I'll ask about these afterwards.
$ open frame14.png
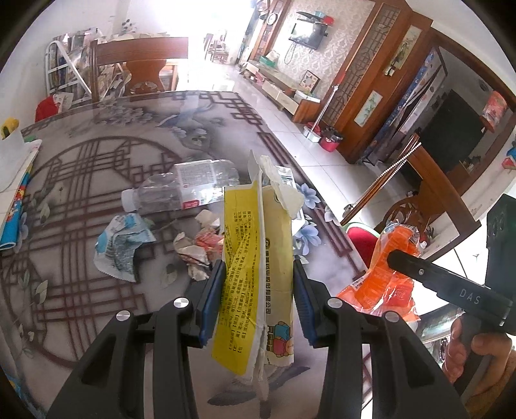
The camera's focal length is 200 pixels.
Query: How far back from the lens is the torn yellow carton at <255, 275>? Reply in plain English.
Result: It's roughly 0.095 m from the lens.
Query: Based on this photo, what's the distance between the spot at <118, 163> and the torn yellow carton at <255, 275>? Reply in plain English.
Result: It comes to 0.344 m.
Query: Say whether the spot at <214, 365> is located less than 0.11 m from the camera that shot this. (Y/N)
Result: N
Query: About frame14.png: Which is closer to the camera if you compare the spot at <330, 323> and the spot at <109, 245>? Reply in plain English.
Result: It looks like the spot at <330, 323> is nearer.
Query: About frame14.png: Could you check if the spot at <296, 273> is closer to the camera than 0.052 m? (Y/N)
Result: N
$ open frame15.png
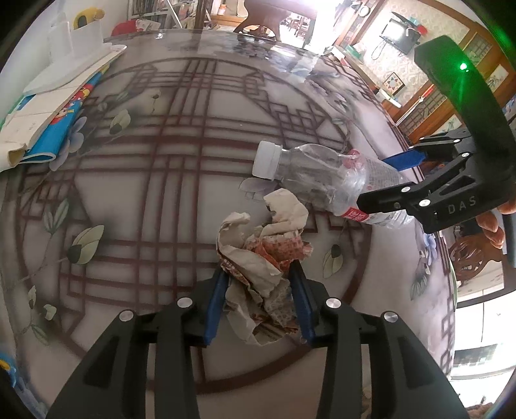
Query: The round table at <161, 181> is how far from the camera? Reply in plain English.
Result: Looks like 0.150 m.
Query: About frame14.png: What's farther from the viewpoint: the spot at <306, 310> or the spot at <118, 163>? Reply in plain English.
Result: The spot at <118, 163> sits farther back.
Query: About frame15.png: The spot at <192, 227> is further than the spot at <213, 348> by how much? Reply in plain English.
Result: Close to 0.030 m.
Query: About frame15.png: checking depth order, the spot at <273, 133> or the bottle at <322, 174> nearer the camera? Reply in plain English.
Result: The nearer one is the bottle at <322, 174>.
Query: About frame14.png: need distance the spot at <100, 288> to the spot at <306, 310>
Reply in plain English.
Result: Somewhere around 0.243 m.
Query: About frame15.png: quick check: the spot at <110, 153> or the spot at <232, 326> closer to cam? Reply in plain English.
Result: Looks like the spot at <232, 326>.
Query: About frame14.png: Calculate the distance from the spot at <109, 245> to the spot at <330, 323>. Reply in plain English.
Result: Somewhere around 0.234 m.
